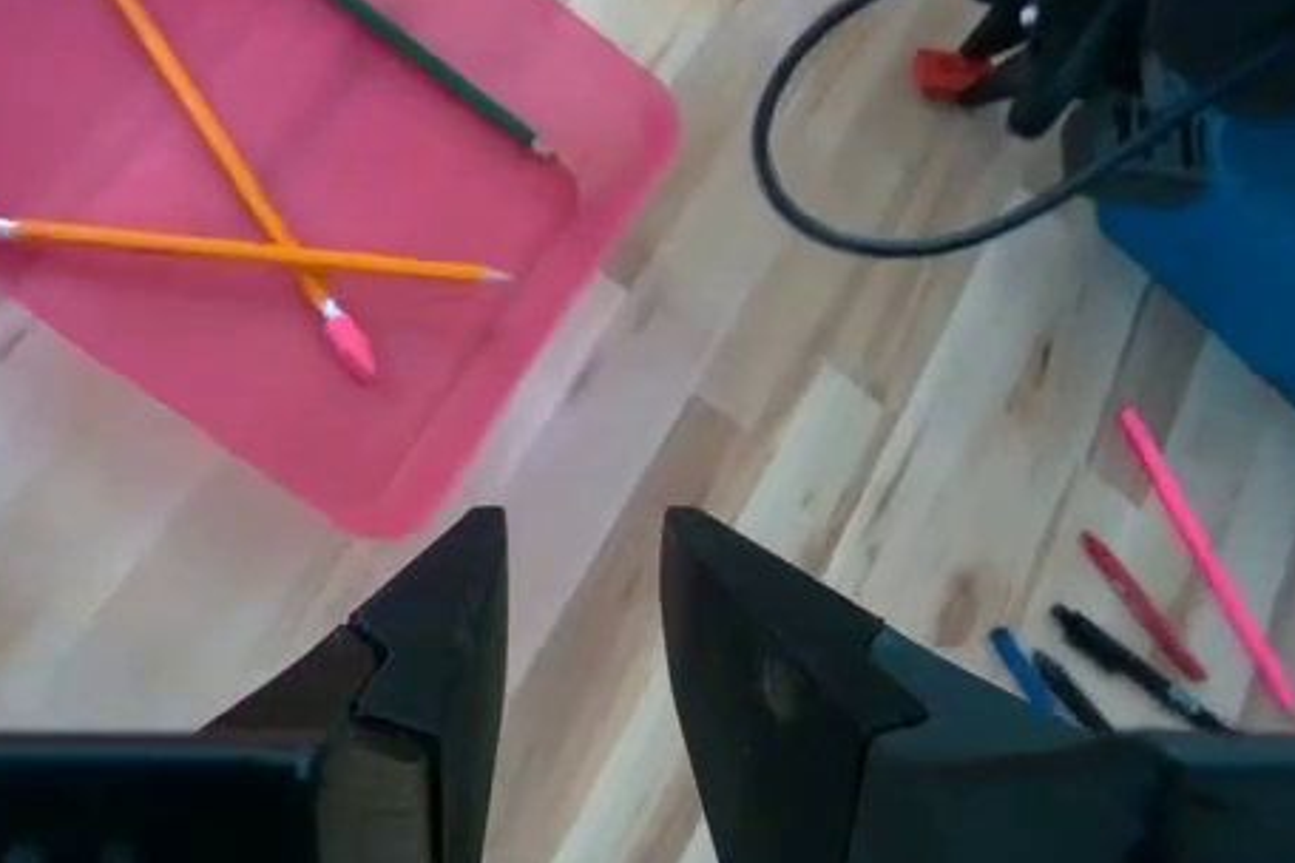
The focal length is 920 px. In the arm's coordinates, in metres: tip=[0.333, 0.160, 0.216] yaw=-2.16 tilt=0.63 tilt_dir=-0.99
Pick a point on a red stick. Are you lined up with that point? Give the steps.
Red stick: at (1123, 583)
Spot straight below the gripper: (367, 588)
Error right in the picture ≈ 0.344 m
Error up in the picture ≈ 0.004 m
Picture right, in the arm's axes = (cos(yaw), sin(yaw)) = (cos(-2.16), sin(-2.16)) = (-0.556, -0.831)
Picture up, in the arm's axes = (-sin(yaw), cos(yaw)) = (0.831, -0.556)
Move = error right · picture right + error up · picture up = 0.344 · (-0.556, -0.831) + 0.004 · (0.831, -0.556) = (-0.188, -0.288) m
Target = tip + move = (0.333, 0.160) + (-0.188, -0.288) = (0.145, -0.128) m
Distance to move = √((-0.188)² + (-0.288)²) = 0.344 m
Lined up (within 0.02 m)? 0.344 ≥ 0.02, so no
